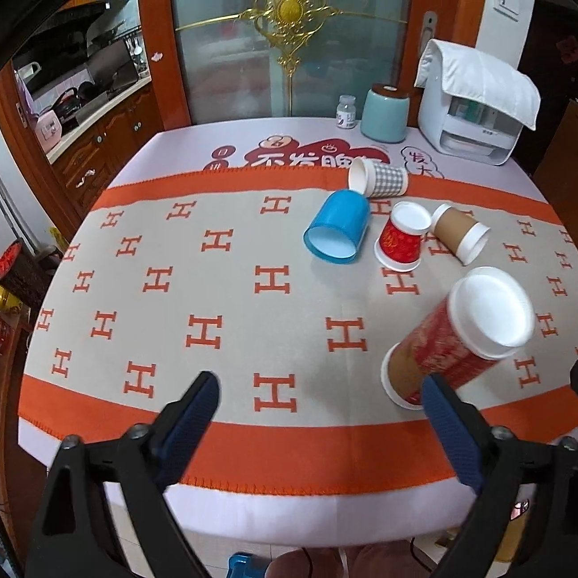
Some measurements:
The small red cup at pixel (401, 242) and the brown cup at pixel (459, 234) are 10.5 cm apart.
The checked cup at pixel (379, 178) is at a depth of 40.9 cm.
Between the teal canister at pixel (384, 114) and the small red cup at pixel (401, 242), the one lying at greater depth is the teal canister.
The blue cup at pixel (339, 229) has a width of 7.2 cm.
